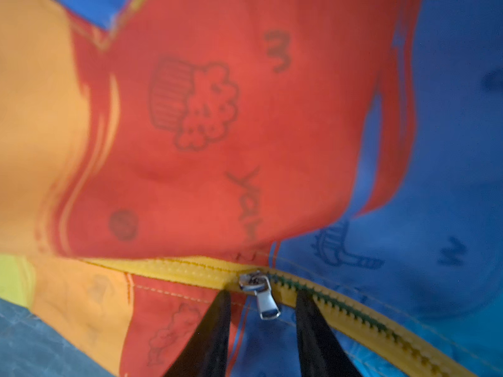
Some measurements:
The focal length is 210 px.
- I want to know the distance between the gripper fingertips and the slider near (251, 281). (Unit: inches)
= 0.5
